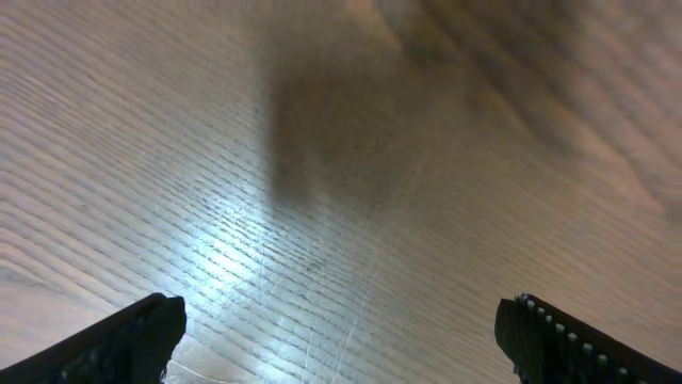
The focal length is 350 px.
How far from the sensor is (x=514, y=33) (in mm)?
158

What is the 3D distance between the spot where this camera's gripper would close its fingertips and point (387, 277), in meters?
0.09

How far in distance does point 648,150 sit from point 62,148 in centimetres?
28.4

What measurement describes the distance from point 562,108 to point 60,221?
0.812ft

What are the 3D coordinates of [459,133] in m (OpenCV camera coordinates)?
(0.055, -0.028, 0.166)

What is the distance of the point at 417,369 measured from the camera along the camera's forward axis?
0.620ft

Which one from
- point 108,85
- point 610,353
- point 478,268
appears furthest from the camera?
point 478,268

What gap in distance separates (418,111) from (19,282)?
0.693 feet

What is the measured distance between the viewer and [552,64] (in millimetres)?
162

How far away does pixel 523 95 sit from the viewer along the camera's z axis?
16.4cm

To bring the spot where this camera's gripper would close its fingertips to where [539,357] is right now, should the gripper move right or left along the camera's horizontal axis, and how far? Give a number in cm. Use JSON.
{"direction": "right", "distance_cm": 4.8}

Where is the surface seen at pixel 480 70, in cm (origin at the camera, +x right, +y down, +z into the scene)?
(6.3, -5.7, 16.1)

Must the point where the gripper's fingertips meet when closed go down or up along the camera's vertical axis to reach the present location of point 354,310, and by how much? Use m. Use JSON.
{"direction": "down", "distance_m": 0.028}

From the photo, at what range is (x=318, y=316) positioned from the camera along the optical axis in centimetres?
18.0

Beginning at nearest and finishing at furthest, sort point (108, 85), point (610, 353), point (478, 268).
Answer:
1. point (610, 353)
2. point (108, 85)
3. point (478, 268)

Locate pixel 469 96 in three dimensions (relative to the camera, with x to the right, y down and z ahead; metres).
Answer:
(0.059, -0.045, 0.163)

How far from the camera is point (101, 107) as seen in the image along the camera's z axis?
6.13 inches

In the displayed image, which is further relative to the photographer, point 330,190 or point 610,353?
point 330,190

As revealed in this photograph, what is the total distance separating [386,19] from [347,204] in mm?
86

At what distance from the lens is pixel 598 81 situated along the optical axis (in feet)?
0.54

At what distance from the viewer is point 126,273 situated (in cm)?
17.1

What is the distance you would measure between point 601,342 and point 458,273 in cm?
11.3

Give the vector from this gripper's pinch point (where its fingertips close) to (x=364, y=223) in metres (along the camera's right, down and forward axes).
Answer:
(0.011, -0.018, 0.077)

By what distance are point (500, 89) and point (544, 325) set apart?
11.8cm

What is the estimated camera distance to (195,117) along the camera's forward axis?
15.9 centimetres
